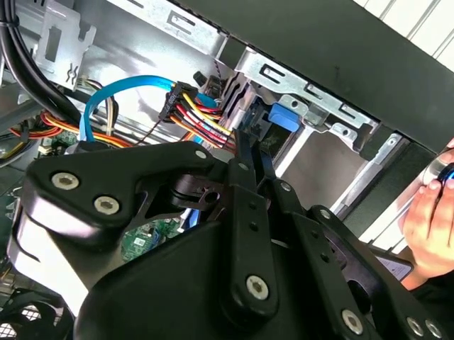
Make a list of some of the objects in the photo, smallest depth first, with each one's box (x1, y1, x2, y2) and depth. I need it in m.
- silver metal bracket: [108, 0, 227, 58]; 0.120 m
- silver metal bracket: [236, 47, 378, 129]; 0.133 m
- blue plastic latch: [268, 103, 300, 132]; 0.151 m
- silver metal bracket: [278, 94, 309, 118]; 0.151 m
- black power connector: [159, 81, 199, 123]; 0.154 m
- multicolored wire bundle: [170, 94, 235, 149]; 0.157 m
- black cable bundle: [0, 0, 80, 125]; 0.159 m
- silver metal bracket: [330, 133, 407, 215]; 0.163 m
- multicolored wire bundle: [41, 111, 132, 148]; 0.215 m
- silver metal bracket: [35, 0, 96, 91]; 0.223 m
- multicolored wire bundle: [9, 127, 63, 140]; 0.267 m
- green circuit board: [52, 131, 77, 146]; 0.304 m
- black computer fan: [0, 289, 74, 340]; 0.330 m
- green circuit board: [121, 218, 180, 261]; 0.379 m

